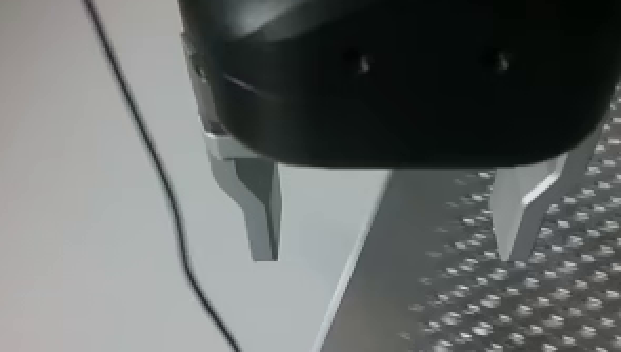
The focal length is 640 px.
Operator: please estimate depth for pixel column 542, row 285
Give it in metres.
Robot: The camera is 0.406 m from pixel column 542, row 285.
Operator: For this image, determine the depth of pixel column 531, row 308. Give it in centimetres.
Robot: Depth: 39.7 cm.
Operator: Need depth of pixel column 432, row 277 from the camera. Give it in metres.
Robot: Its depth is about 0.413 m.
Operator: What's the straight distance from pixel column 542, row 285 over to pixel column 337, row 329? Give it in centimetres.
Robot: 13.6 cm or so.
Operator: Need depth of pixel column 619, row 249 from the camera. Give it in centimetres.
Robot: I'd say 41.7 cm.
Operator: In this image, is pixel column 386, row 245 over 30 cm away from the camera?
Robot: yes
